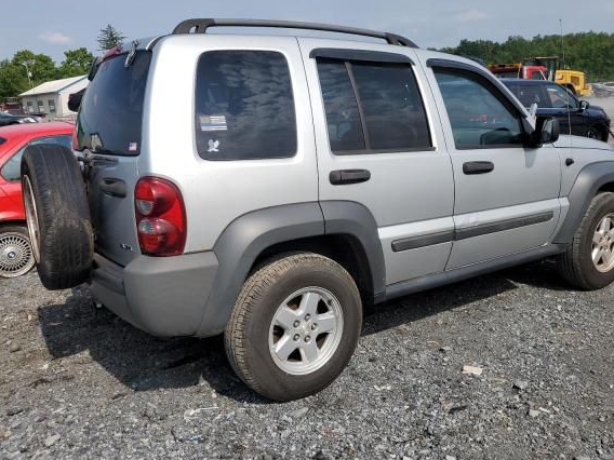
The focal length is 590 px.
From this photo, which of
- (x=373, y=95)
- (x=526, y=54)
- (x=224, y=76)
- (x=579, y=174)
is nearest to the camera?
(x=224, y=76)

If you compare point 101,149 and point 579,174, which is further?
point 579,174

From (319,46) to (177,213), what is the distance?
1271 millimetres

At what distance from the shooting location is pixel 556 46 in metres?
51.4

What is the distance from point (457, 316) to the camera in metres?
4.35

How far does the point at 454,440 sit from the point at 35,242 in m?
2.52

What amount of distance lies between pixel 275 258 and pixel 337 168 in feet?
1.94

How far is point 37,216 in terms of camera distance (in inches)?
121

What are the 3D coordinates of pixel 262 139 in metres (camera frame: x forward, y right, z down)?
(2.99, -0.23, -0.46)

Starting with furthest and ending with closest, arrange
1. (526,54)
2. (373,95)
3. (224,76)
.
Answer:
(526,54) → (373,95) → (224,76)

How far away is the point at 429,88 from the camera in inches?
145

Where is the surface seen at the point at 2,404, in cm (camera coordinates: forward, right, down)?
(329, -171, 98)

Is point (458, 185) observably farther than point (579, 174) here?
No

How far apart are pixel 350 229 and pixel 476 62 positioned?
6.28 feet

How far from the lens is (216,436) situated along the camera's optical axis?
9.53ft

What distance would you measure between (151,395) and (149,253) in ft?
3.25

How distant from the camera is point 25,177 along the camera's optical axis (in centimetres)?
334

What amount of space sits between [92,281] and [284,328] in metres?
1.08

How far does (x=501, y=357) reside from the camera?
12.0ft

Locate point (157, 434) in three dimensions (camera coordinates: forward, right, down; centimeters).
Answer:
(293, -75, 103)

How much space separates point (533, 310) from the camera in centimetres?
443

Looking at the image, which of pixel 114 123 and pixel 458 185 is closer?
pixel 114 123

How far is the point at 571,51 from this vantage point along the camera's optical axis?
6322cm
